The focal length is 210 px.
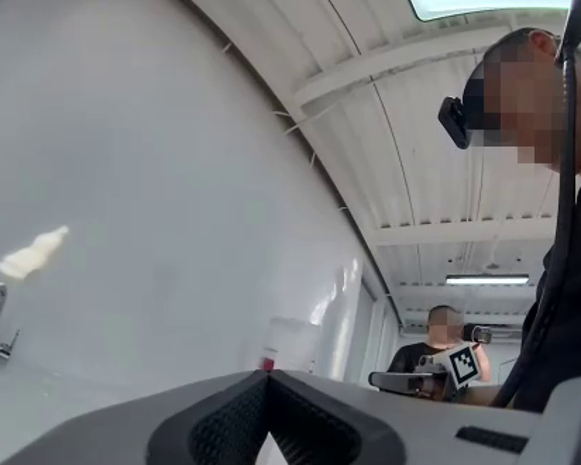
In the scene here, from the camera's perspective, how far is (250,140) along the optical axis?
130.0 cm

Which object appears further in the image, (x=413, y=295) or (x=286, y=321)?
(x=413, y=295)

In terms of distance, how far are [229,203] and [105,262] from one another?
66.0 centimetres

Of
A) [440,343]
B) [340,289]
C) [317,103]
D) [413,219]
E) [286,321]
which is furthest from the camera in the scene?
[413,219]

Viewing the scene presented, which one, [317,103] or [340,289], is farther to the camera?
[340,289]

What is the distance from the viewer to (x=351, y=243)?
2.519 m

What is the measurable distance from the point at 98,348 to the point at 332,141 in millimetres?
2094

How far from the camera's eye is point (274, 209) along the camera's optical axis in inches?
55.02

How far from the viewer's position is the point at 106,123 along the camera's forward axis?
2.041 ft

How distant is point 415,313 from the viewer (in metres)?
4.819

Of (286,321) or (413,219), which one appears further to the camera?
(413,219)

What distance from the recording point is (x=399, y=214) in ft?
7.877

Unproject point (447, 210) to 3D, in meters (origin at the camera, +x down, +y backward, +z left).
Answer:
(-0.286, -2.108, -1.713)

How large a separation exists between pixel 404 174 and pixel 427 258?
165.2 centimetres

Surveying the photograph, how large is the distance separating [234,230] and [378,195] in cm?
173.9

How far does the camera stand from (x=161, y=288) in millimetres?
732

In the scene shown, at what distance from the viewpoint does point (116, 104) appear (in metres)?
0.655

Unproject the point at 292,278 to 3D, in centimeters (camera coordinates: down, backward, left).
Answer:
(32.2, -147.3, -1.8)

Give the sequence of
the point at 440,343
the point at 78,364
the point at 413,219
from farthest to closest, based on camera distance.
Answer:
the point at 413,219, the point at 440,343, the point at 78,364

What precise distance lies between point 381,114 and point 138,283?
1906 millimetres

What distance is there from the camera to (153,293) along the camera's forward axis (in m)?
0.700

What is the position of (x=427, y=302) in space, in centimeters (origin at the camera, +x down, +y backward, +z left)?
(143.9, -419.3, -310.0)

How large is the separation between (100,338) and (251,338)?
77.2 cm
